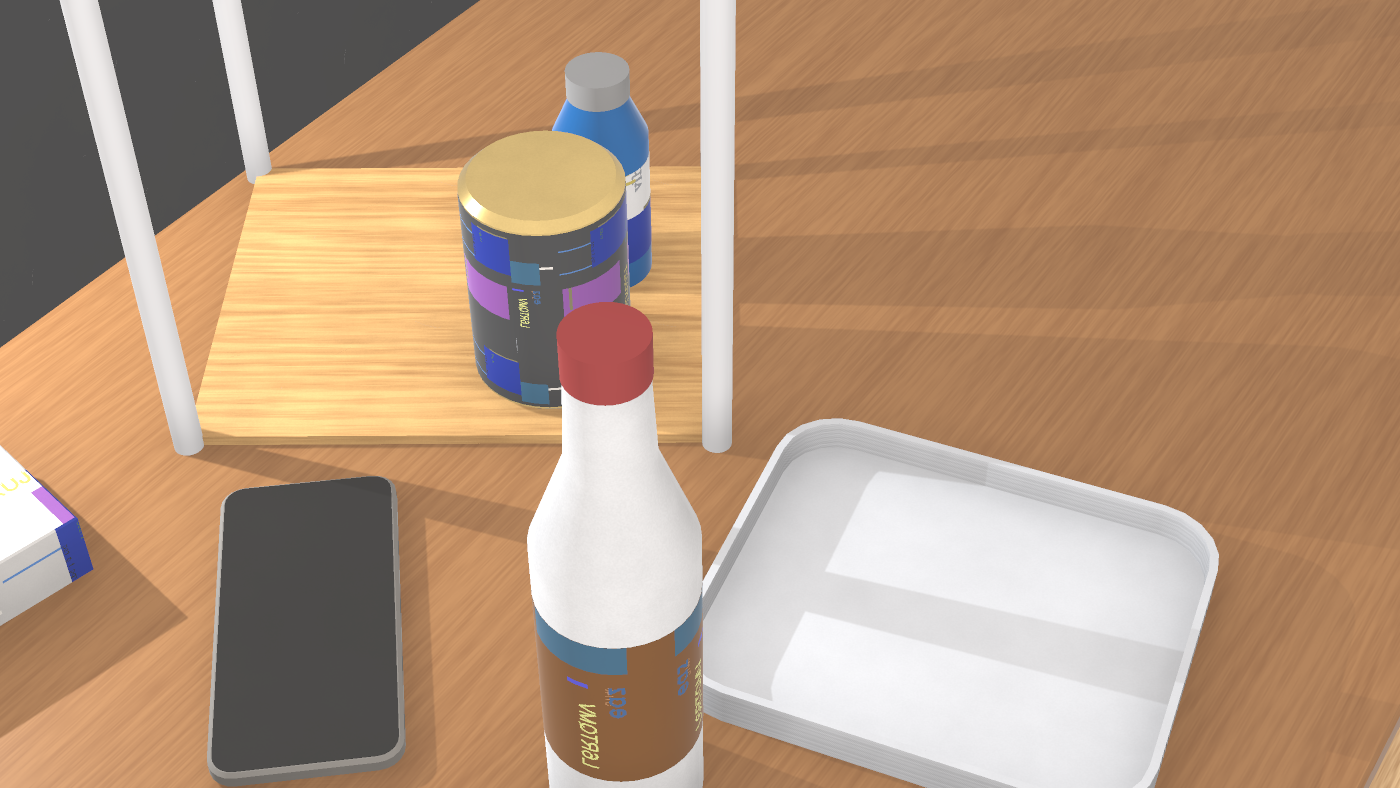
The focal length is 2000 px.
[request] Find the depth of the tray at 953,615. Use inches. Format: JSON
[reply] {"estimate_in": 32.9}
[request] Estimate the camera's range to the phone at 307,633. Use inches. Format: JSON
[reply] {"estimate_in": 32.4}
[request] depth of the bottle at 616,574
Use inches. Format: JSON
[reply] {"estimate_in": 25.9}
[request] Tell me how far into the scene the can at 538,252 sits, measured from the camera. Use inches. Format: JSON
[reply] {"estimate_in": 33.8}
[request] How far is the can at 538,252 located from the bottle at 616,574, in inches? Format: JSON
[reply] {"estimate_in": 9.3}
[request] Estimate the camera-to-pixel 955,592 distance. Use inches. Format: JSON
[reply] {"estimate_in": 33.3}
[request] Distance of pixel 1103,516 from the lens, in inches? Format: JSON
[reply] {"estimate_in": 34.5}
